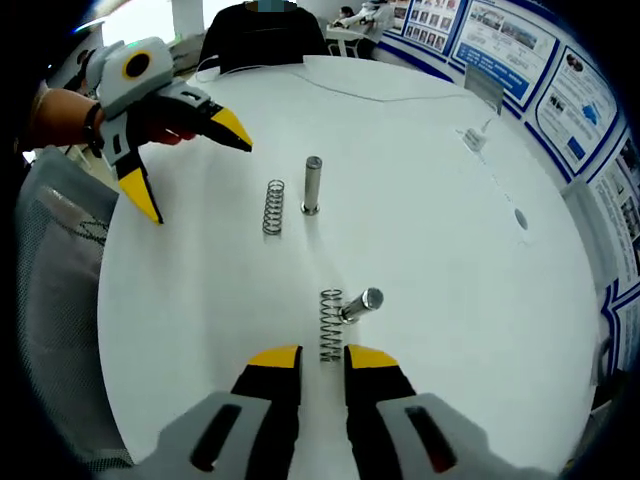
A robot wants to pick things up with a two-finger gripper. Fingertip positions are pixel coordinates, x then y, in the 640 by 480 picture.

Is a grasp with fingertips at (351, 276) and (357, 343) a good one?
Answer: Yes

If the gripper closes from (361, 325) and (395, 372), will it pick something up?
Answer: No

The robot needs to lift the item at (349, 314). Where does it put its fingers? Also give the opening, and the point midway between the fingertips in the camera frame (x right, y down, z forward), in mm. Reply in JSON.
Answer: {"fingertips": [[343, 286], [370, 331]], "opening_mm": 33, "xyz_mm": [21, 38, 126]}

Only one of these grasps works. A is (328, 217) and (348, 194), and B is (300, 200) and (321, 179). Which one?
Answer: B

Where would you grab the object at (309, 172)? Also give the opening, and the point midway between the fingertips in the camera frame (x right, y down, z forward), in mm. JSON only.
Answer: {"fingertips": [[296, 201], [322, 177]], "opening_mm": 33, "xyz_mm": [-11, -47, 164]}

